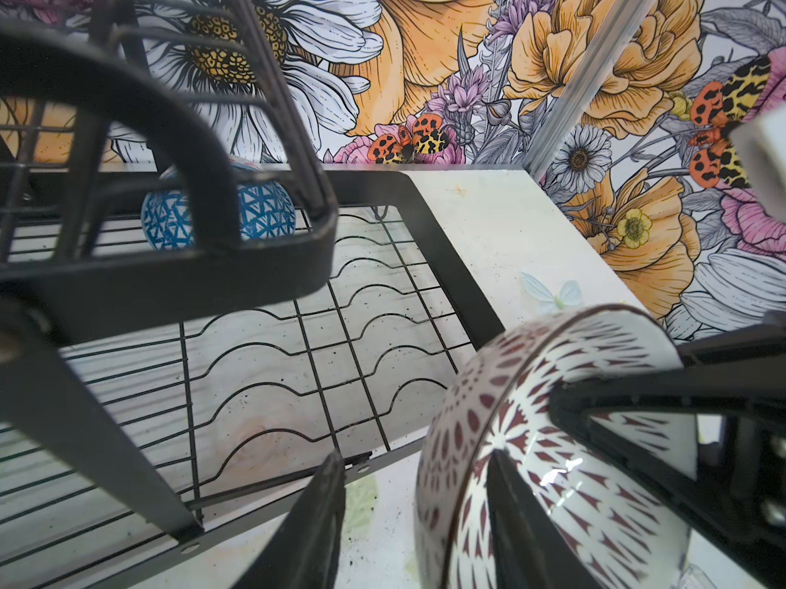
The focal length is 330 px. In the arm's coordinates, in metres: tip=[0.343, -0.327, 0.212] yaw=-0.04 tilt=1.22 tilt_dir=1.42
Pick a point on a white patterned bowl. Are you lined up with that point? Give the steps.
White patterned bowl: at (627, 538)
Going straight down, the gripper lands at: (414, 475)
Gap right in the picture ≈ 0.093 m
Gap up in the picture ≈ -0.008 m
Picture right, in the arm's axes = (cos(yaw), sin(yaw)) = (cos(-0.04), sin(-0.04)) = (0.999, -0.040)
Picture up, in the arm's axes = (-sin(yaw), cos(yaw)) = (0.040, 0.999)
Move = gap right × picture right + gap up × picture up = 0.093 × (0.999, -0.040) + (-0.008) × (0.040, 0.999) = (0.093, -0.012) m
Target = tip + move = (0.343, -0.327) + (0.093, -0.012) = (0.436, -0.339) m
Distance to move = √(0.093² + (-0.012)²) = 0.094 m
Lined up (within 0.02 m)? 0.094 ≥ 0.02, so no
